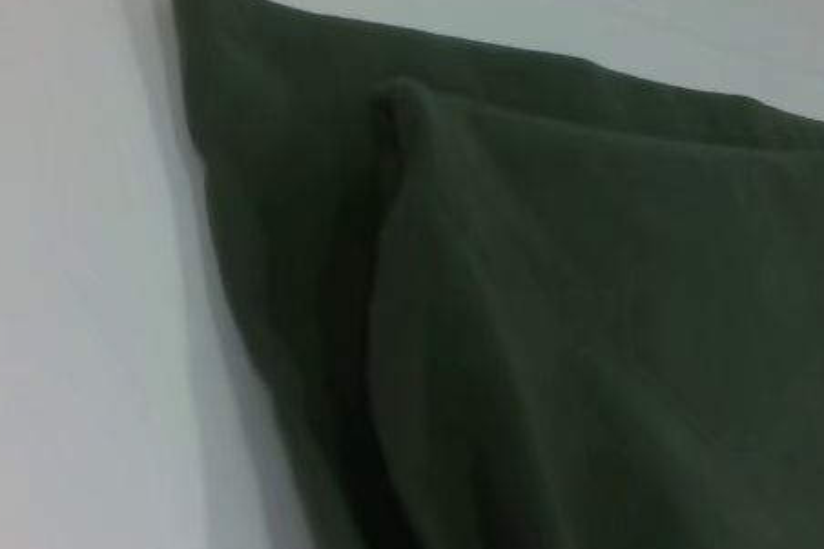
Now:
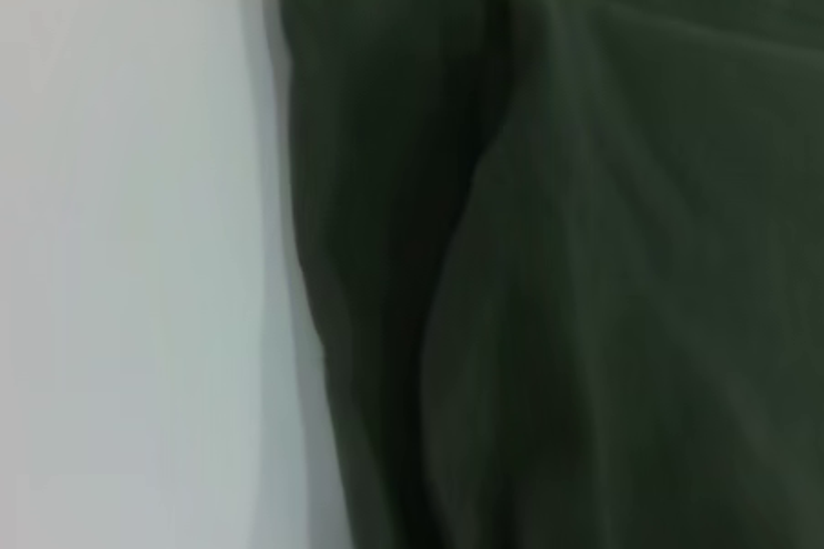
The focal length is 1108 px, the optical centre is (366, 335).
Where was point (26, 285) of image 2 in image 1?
out of view
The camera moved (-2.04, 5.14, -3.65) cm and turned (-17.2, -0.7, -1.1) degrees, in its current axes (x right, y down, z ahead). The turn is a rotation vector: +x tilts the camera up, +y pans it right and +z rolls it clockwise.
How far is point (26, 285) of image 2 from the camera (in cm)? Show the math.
Same point in image 1: out of view, so can't triangulate
Depth ≈ 19.4 cm
